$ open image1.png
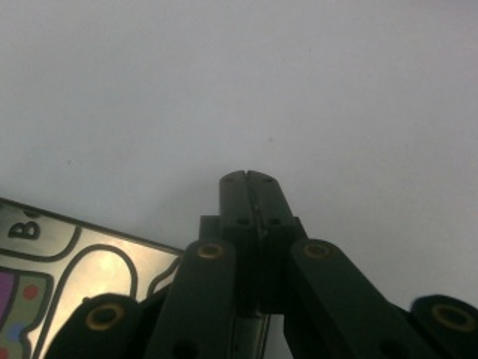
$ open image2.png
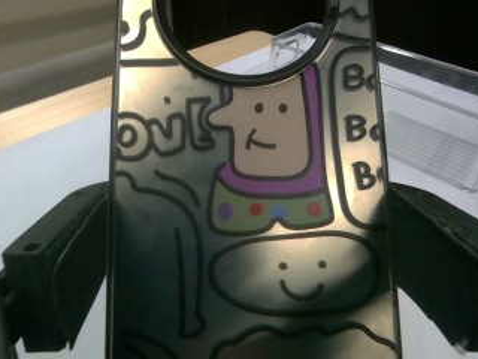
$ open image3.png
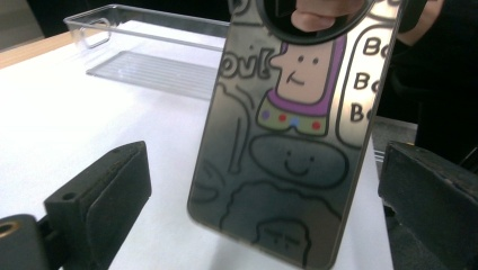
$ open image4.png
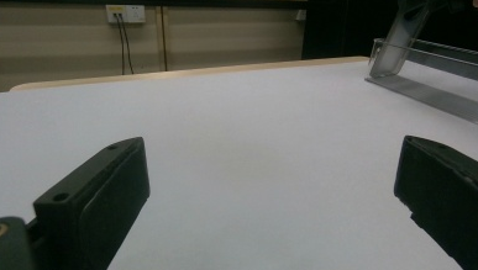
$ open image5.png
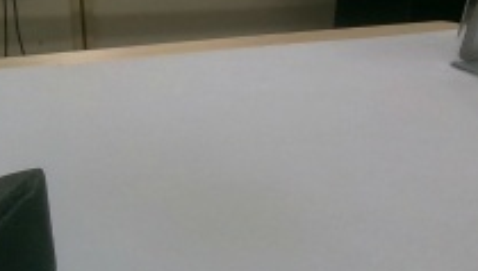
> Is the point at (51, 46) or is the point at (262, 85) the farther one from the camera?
The point at (51, 46) lies farther out.
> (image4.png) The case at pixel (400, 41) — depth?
It's roughly 45.5 centimeters from the lens.
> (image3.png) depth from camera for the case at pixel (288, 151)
I'd estimate 10.1 centimeters.
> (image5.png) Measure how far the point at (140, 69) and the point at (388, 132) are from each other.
About 20.8 centimeters, straight-line.
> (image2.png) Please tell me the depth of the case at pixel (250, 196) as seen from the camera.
Its depth is about 7.9 centimeters.
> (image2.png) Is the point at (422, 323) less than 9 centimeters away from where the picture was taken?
no
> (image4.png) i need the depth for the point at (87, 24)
It's 123.6 centimeters away.
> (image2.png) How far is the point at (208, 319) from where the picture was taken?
It's 7.4 centimeters away.
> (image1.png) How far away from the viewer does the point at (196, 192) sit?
Maybe 11.4 centimeters.
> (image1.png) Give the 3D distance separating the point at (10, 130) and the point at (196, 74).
About 7.3 centimeters.
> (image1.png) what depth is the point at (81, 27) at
Estimated at 13.1 centimeters.
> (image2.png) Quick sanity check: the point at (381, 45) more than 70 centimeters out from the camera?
no
